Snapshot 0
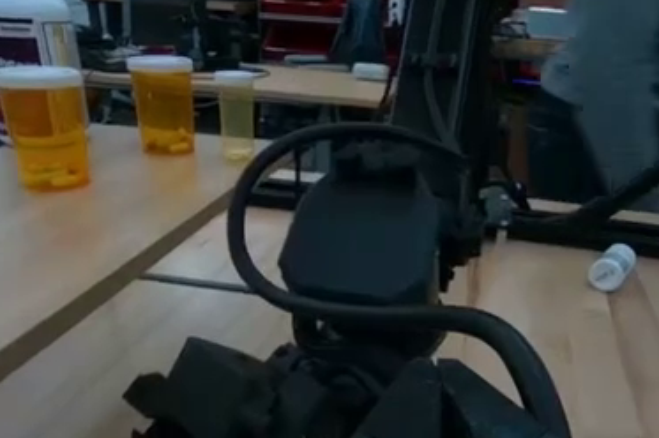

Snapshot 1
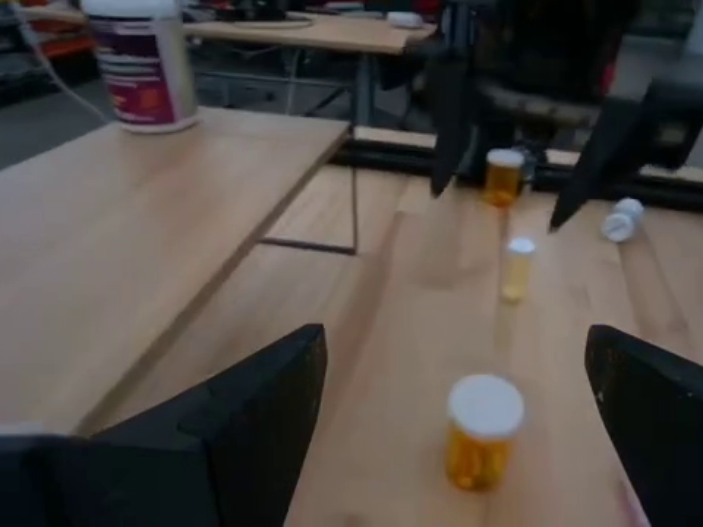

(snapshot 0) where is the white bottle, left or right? left
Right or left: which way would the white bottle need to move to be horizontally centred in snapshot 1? right
